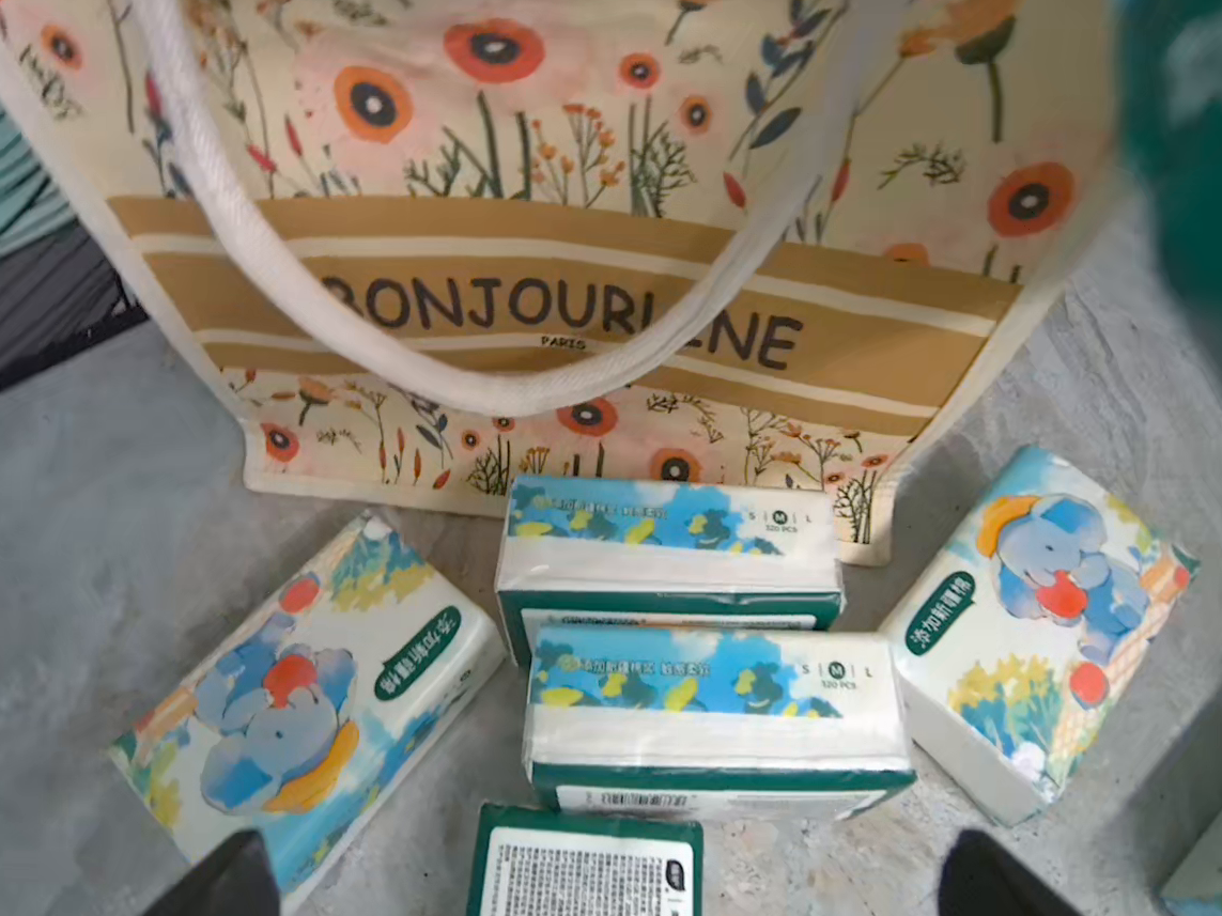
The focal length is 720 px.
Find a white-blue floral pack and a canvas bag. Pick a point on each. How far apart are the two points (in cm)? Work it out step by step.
White-blue floral pack: pixel (295, 727), depth ~ 29.7 cm
Canvas bag: pixel (552, 129), depth ~ 24.7 cm
Gap across the image ~ 23.7 cm
Depth gap = 29.7 - 24.7 = 5.0 cm
Distance = sqrt(gap across the image**2 + depth gap**2) = sqrt(23.7**2 + 5.0**2) = 24.2 cm
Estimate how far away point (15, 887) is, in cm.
32.0
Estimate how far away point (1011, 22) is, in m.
0.193
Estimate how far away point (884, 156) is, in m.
0.232
